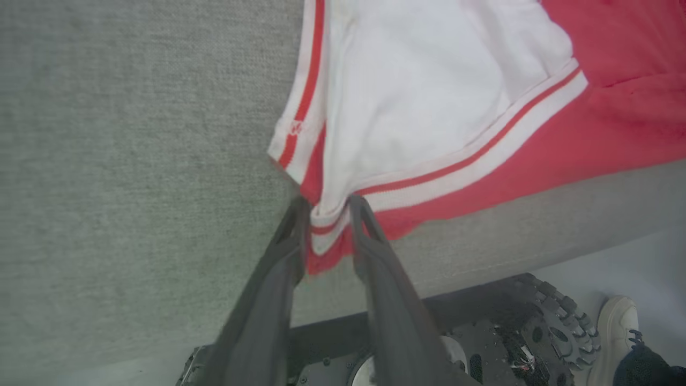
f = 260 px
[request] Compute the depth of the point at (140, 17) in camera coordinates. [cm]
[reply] 8.9 cm.
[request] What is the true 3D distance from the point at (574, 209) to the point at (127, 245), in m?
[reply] 0.257 m.
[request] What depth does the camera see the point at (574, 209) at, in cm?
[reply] 18.0 cm.
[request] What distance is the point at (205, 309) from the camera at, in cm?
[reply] 11.1 cm.
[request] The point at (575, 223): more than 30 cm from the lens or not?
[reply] No.
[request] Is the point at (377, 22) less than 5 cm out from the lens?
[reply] No.
